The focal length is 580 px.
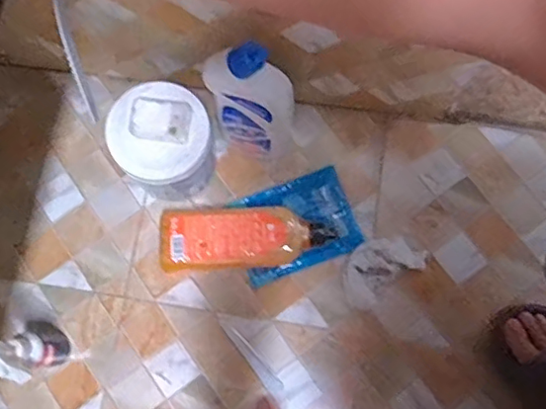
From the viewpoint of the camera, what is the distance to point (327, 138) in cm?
76.1

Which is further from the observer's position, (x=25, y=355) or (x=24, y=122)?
(x=24, y=122)

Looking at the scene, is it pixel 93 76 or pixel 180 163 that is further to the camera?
pixel 93 76

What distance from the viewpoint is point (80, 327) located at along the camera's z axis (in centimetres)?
71.7

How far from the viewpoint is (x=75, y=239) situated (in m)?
0.738

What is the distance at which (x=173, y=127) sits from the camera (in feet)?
2.045

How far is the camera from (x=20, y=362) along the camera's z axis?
0.591 meters

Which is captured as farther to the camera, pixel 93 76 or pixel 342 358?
pixel 93 76

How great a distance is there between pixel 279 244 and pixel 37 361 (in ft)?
0.962

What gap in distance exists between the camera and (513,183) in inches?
29.37

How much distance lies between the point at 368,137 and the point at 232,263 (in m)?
0.251

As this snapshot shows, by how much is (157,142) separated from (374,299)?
0.319m

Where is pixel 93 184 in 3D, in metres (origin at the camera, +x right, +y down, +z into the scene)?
(-0.233, -0.026, 0.750)

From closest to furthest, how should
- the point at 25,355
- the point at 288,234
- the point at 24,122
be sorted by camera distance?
the point at 25,355 → the point at 288,234 → the point at 24,122

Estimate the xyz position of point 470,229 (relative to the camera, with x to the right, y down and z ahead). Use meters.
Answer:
(0.253, 0.032, 0.738)

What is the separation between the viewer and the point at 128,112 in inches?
24.54

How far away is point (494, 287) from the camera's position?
0.708 meters

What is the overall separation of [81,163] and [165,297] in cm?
21.0

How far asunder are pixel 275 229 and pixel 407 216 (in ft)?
0.597

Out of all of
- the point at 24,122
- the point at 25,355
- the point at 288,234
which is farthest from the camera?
the point at 24,122

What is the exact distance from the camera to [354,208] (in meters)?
0.738

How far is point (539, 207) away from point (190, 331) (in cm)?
47.0

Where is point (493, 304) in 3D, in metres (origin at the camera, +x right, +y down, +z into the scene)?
(0.268, 0.122, 0.699)
